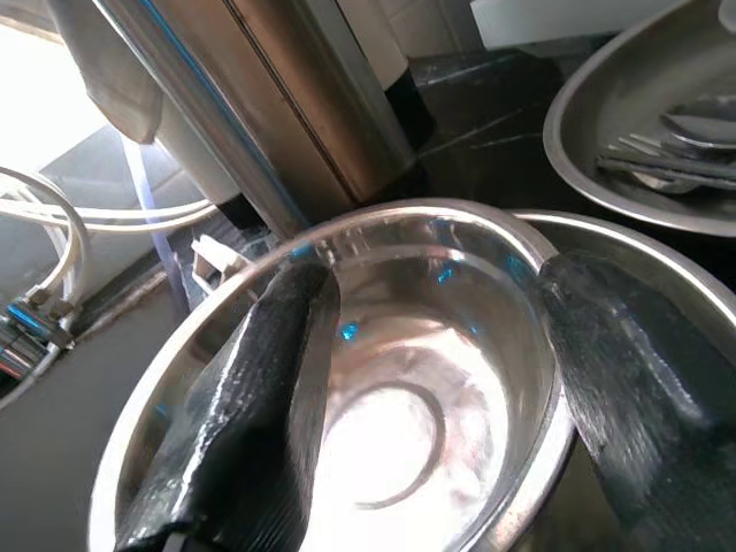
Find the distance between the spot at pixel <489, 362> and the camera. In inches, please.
About 5.8 inches
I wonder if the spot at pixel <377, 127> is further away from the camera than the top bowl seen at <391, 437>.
Yes
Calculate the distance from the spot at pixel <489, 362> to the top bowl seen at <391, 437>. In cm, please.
About 4.2 centimetres
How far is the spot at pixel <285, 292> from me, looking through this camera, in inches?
About 3.0 inches
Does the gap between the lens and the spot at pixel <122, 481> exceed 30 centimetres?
No
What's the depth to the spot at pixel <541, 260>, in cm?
About 12.5 centimetres
